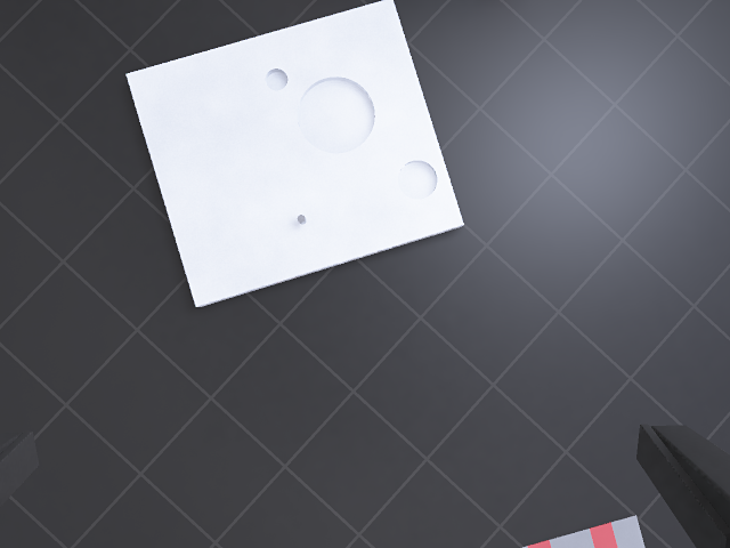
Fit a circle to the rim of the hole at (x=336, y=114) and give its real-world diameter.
approximately 0.04 meters
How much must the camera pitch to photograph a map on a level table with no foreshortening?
approximately 3 degrees
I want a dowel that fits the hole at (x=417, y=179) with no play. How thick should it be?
approximately 0.02 meters
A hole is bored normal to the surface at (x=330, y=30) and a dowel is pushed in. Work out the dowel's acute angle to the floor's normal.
approximately 0 degrees
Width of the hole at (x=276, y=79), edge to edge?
approximately 0.01 meters
